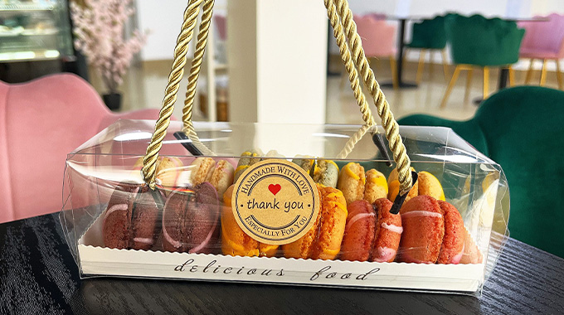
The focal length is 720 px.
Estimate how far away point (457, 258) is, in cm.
43.4
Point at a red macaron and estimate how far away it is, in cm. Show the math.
Position in the image: (192, 220)
Opposite edges: (182, 251), (202, 182)
Span in pixels = √((202 − 182)² + (251 − 182)²) = 72 px
Real span ≈ 4.4 cm
Depth = focal length × real span / span in pixels = 720 × 4.4 / 72 = 44.0 cm
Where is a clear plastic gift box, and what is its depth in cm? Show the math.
Position in the image: (210, 230)
Opposite edges: (64, 203), (508, 210)
Span in pixels = √((508 − 64)² + (210 − 203)²) = 444 px
Real span ≈ 27.6 cm
Depth = focal length × real span / span in pixels = 720 × 27.6 / 444 = 44.8 cm
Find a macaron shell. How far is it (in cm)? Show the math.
Position in the image: (331, 224)
Opposite edges: (326, 259), (335, 189)
Span in pixels = √((335 − 326)² + (259 − 189)²) = 71 px
Real span ≈ 4.3 cm
Depth = focal length × real span / span in pixels = 720 × 4.3 / 71 = 43.6 cm
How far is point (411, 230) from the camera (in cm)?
43.0
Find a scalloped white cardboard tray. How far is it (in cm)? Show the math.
Position in the image: (270, 268)
Opposite edges: (81, 259), (483, 278)
Span in pixels = √((483 − 81)² + (278 − 259)²) = 402 px
Real span ≈ 24.7 cm
Depth = focal length × real span / span in pixels = 720 × 24.7 / 402 = 44.2 cm
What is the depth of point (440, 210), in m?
0.433
